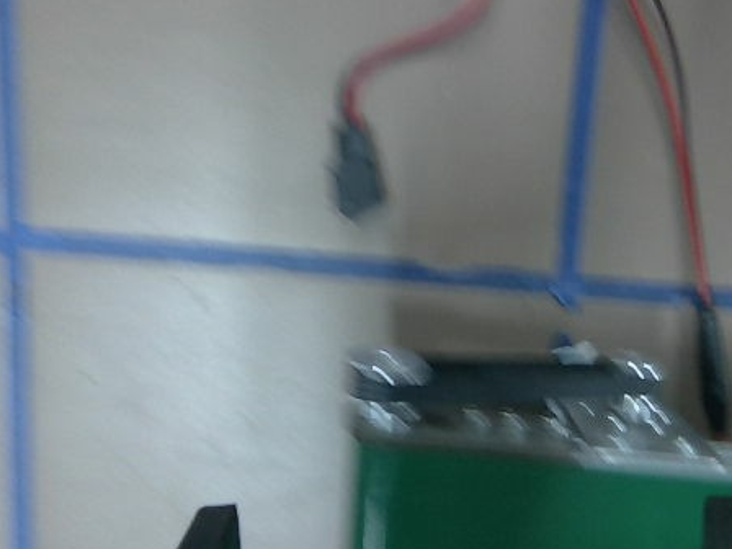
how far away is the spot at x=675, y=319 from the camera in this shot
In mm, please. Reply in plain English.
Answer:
Its depth is about 331 millimeters.
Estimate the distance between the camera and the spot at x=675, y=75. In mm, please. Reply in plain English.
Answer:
I'd estimate 310 millimeters.
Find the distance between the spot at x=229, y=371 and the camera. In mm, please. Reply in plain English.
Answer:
Roughly 345 millimeters.
